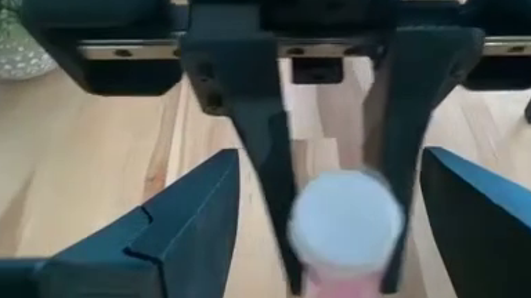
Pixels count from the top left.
To lose sight of the bottle at (x=346, y=218) as quickly as possible by panning, which way should the camera go, left or right?
left
If you were aiming the camera, would you swing it right or left to put the patterned pot at (x=17, y=61) dead centre?
left
Suppose I mirror this picture across its vertical axis. Would the patterned pot at (x=17, y=61) then appear on the right or left?
right
Is the claim 'the bottle at (x=346, y=218) is not on the left side of the photo' correct?
yes
